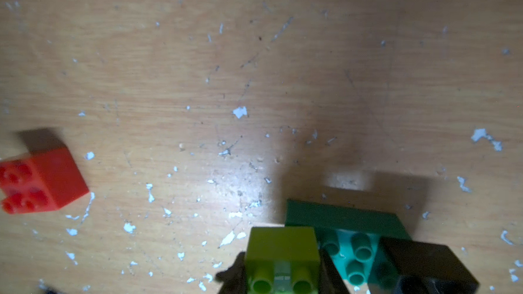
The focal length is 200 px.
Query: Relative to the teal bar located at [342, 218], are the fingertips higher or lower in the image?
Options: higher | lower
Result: lower
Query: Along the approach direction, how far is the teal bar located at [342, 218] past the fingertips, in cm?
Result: 1.5 cm
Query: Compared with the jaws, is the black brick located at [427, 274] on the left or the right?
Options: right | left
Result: right
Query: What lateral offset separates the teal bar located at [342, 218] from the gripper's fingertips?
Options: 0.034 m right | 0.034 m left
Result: 0.034 m right
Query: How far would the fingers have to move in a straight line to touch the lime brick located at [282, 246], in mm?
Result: 17 mm
